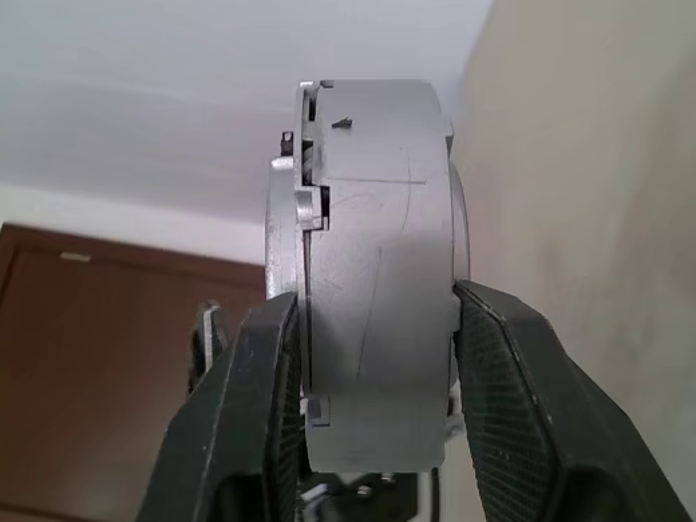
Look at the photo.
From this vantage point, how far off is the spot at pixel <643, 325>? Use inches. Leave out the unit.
9

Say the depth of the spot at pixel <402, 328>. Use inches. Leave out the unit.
4

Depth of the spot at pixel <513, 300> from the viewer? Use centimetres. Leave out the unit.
9

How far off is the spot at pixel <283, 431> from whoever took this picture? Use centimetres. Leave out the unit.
7

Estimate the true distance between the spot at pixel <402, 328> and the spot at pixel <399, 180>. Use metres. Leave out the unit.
0.03

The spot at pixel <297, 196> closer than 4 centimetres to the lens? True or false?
False

